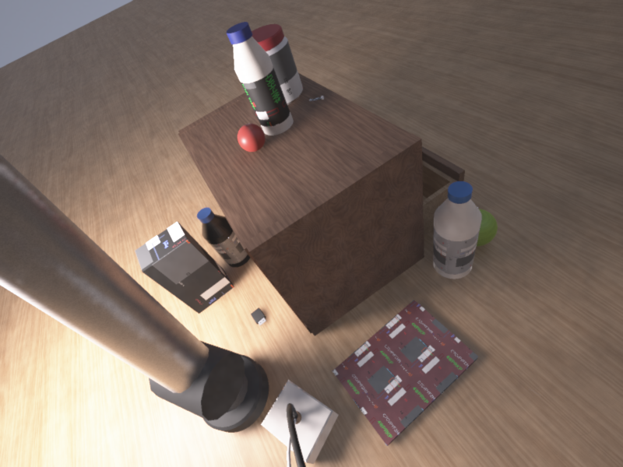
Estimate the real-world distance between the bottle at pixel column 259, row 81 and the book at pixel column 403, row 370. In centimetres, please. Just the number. 46
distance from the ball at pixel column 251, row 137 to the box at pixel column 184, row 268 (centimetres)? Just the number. 28
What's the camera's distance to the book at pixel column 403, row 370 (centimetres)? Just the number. 47
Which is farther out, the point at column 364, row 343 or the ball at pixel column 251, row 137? point at column 364, row 343
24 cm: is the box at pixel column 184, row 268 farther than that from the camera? yes
